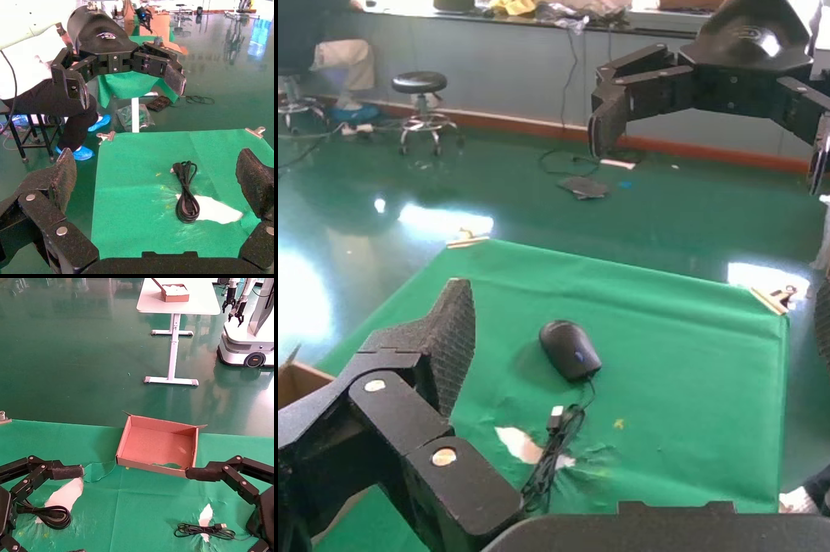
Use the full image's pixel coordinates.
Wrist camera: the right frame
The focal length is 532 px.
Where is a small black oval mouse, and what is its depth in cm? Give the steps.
Pixel: (568, 348)
Endpoints: (554, 321), (586, 379)
Size in pixels = √((586 − 554)² + (379 − 321)²) = 66 px
Actual size ≈ 9.3 cm
Distance from the camera = focal length × actual size ÷ size in pixels = 532 × 9.3 ÷ 66 = 75.0 cm
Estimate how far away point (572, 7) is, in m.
3.189
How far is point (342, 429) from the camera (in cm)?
10.0
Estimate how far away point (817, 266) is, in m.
2.360
